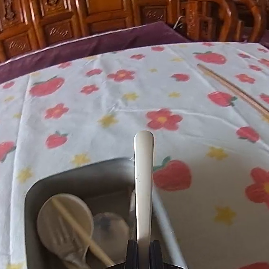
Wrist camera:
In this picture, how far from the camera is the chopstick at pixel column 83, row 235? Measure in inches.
I'd say 7.6 in.
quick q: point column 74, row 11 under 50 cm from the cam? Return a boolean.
false
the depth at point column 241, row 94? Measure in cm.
Somewhere near 41.0 cm.
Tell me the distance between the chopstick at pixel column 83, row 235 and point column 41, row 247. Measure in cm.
Somewhere around 4.8 cm.
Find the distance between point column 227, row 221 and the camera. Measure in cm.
Estimated at 22.4 cm.
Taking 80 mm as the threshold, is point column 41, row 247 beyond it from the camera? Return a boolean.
true
